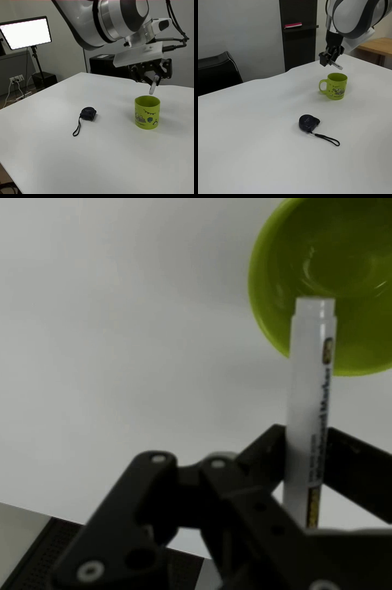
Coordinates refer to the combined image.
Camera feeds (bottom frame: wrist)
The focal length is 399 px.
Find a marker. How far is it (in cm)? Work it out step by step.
Position in the image: (308, 413)
Edge pixels: (286, 411), (328, 413)
Size in pixels = √((328 - 286)² + (413 - 411)²) = 42 px
True size ≈ 1.5 cm
Distance from the camera = focal length × true size / size in pixels = 399 × 1.5 / 42 = 14.2 cm
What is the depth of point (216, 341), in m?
0.30
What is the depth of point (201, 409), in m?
0.34
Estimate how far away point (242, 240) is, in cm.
25.7
